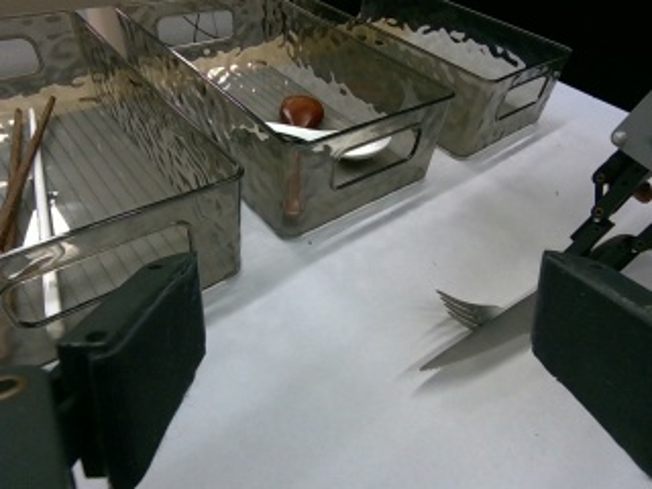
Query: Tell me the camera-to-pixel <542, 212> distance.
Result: Around 14.3 inches.
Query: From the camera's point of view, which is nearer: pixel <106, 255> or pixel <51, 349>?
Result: Pixel <51, 349>.
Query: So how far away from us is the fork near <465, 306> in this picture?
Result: Around 10.8 inches.
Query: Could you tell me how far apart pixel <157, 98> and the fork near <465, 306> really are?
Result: Around 9.2 inches.
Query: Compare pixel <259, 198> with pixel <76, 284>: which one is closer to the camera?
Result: Pixel <76, 284>.
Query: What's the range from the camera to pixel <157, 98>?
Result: Around 11.1 inches.
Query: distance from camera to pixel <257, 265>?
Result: Around 11.3 inches.
